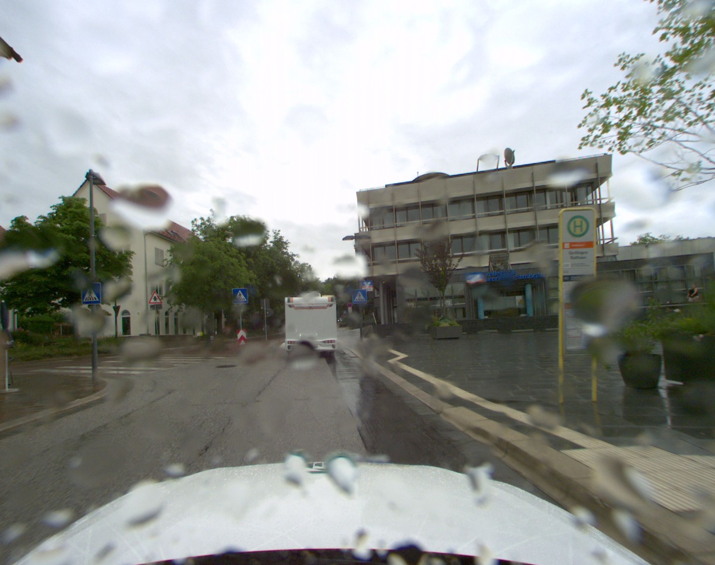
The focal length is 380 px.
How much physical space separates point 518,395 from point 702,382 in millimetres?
2787

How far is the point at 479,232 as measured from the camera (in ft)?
122

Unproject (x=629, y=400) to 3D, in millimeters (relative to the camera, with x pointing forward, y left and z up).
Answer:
(6099, -4076, -1792)

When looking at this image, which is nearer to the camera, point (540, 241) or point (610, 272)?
point (610, 272)

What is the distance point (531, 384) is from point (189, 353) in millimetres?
16508

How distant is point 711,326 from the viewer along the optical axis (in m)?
6.66

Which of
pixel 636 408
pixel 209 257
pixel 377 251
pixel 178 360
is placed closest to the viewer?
pixel 636 408

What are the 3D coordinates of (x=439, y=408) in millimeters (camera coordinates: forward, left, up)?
(6256, -1317, -2055)

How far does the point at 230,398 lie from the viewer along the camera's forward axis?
289 inches

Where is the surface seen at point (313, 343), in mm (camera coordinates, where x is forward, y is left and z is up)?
(15694, 1926, -2532)

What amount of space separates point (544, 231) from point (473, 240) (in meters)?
6.47

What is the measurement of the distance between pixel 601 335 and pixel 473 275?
26.1 m

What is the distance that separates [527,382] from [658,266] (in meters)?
29.7

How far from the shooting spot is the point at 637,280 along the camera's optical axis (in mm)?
31059

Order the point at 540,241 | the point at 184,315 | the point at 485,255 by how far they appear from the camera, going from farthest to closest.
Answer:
the point at 184,315 → the point at 540,241 → the point at 485,255

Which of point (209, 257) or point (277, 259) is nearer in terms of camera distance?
point (209, 257)

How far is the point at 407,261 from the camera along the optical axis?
39026 millimetres

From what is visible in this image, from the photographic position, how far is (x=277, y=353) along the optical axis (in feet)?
59.6

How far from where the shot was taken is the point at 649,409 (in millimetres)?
6795

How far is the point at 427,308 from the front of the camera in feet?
109

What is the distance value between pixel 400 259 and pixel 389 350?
21.6 meters

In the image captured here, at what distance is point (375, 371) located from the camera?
37.2 feet

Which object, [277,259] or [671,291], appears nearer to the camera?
[671,291]
